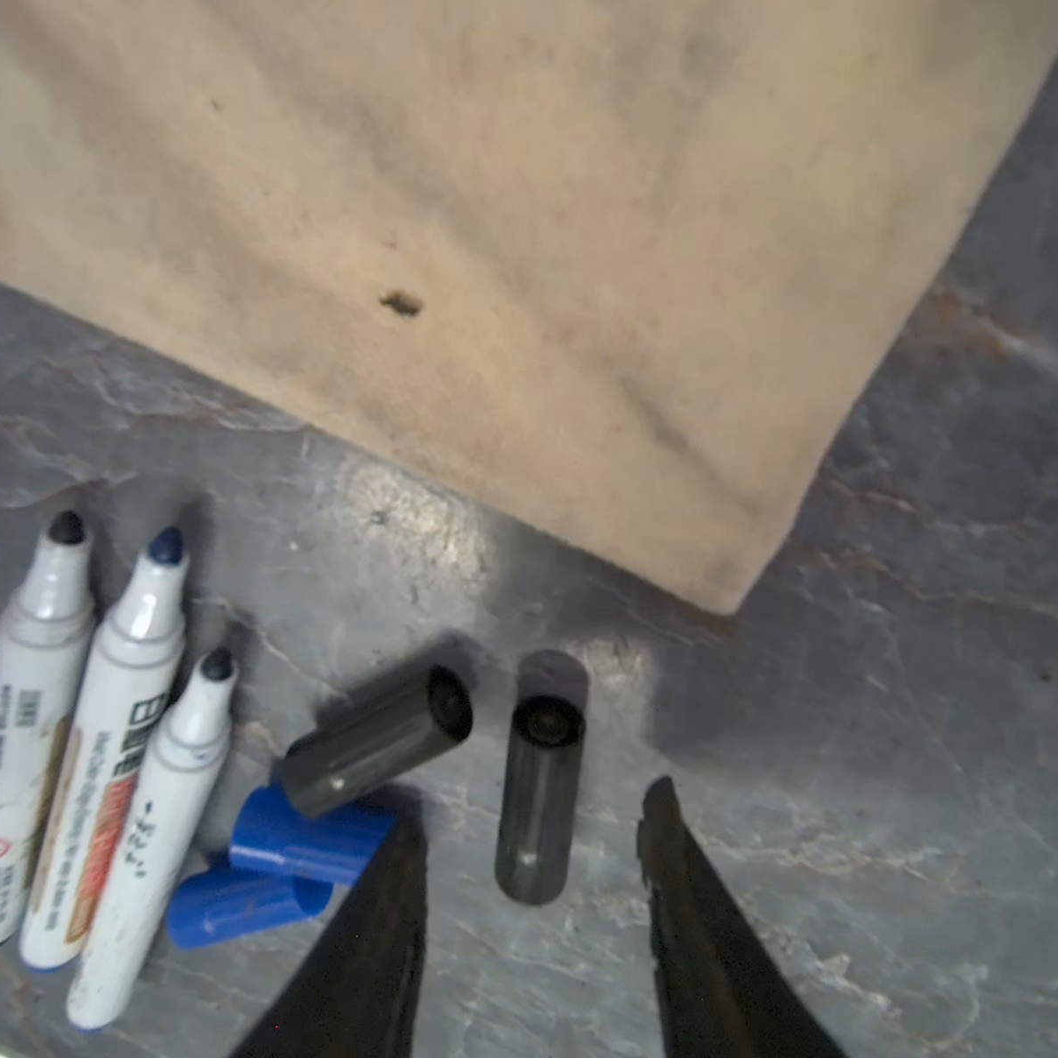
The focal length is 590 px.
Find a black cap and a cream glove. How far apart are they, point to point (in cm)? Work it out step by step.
Black cap: pixel (539, 750), depth: about 9.6 cm
Cream glove: pixel (413, 183), depth: about 7.3 cm
Gap in the image plane: about 7.6 cm
Depth gap = 9.6 - 7.3 = 2.3 cm
Total distance = sqrt(gap in the image plane^2 + depth gap^2) = sqrt(7.6^2 + 2.3^2) = 7.9 cm
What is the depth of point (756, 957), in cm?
6.5
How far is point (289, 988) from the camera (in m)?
0.06
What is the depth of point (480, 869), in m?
0.12
